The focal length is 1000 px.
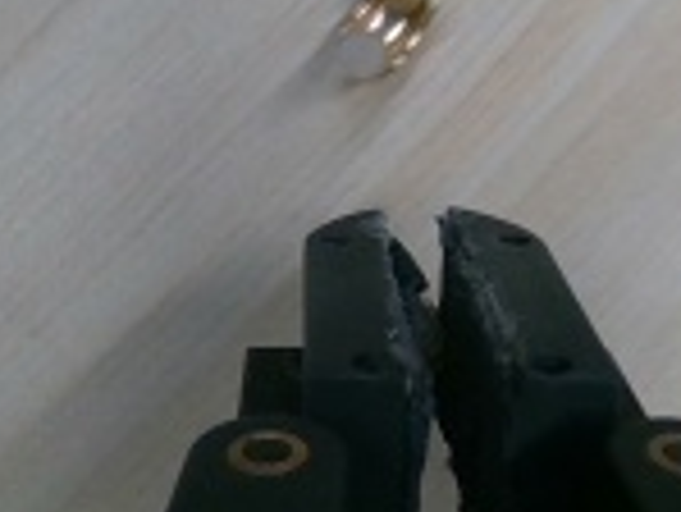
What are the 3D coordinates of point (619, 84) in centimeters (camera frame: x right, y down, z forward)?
(3.6, -2.2, 12.9)

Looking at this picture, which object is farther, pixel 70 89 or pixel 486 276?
pixel 70 89

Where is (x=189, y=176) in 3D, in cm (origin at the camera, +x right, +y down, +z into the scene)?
(-1.9, -1.0, 12.6)

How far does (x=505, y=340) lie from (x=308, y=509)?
0.076 ft

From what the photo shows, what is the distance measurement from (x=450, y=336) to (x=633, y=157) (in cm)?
4.7

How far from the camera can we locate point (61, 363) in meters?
0.123

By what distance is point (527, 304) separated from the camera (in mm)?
84

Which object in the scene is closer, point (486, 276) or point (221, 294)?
point (486, 276)

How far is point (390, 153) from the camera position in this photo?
0.127 m

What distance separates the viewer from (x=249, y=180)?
126 millimetres

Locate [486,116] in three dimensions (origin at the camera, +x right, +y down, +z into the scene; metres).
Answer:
(0.019, -0.018, 0.128)

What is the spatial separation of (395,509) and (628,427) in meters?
0.019

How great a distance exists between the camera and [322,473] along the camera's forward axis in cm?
6.9

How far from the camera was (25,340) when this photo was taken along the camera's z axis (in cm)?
12.3

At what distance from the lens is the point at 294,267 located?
0.125 metres

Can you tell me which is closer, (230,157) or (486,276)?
(486,276)

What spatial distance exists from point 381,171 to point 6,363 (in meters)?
0.053

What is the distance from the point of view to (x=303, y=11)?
12.9 cm

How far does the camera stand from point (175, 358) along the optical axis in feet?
0.404

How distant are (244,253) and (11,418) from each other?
0.035 m

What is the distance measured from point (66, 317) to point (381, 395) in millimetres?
60
